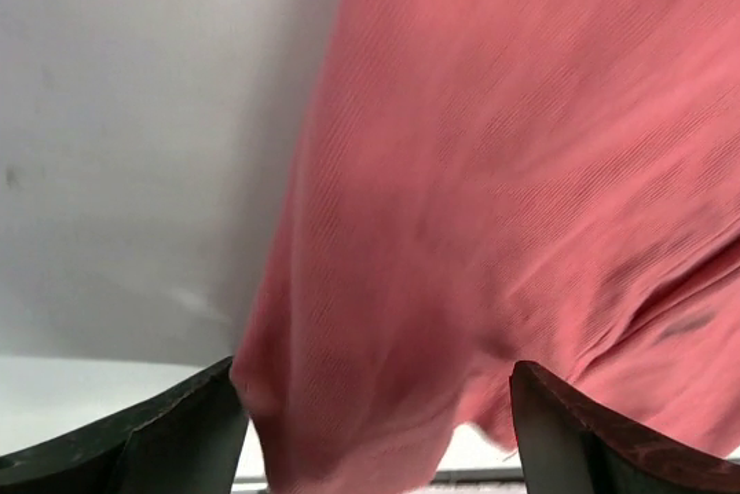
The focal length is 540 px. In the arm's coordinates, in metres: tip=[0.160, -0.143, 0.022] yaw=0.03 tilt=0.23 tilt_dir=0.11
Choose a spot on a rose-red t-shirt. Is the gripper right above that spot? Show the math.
Rose-red t-shirt: pixel (519, 180)
Spot straight below the gripper: (378, 370)
Gap right in the image: about 0.033 m
Gap up in the image: about 0.055 m
Image right, in the arm's axes = (cos(yaw), sin(yaw)) = (cos(0.03), sin(0.03)) = (1.000, 0.030)
Image up, in the arm's axes = (-sin(yaw), cos(yaw)) = (-0.030, 1.000)
Move = gap right * image right + gap up * image up = 0.033 * (1.000, 0.030) + 0.055 * (-0.030, 1.000) = (0.031, 0.056) m
Goal = tip + move = (0.160, -0.143) + (0.031, 0.056) = (0.191, -0.087) m
Length of the move = sqrt(0.031^2 + 0.056^2) = 0.064 m
Lined up (within 0.02 m)? 0.064 >= 0.02, so no
